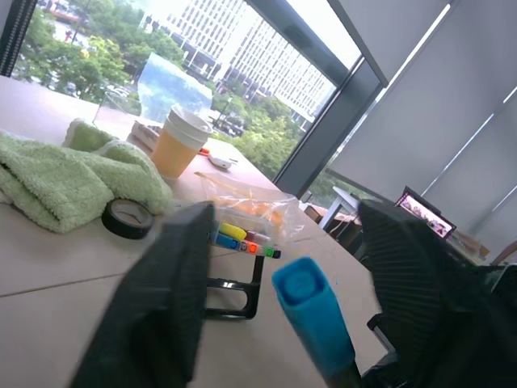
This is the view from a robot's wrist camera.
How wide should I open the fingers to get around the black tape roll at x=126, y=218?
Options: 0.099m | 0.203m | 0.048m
0.048m

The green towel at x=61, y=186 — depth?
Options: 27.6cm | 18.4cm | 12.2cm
27.6cm

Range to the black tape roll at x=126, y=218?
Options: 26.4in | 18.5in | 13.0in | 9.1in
13.0in

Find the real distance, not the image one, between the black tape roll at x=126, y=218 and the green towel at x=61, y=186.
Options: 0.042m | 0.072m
0.072m

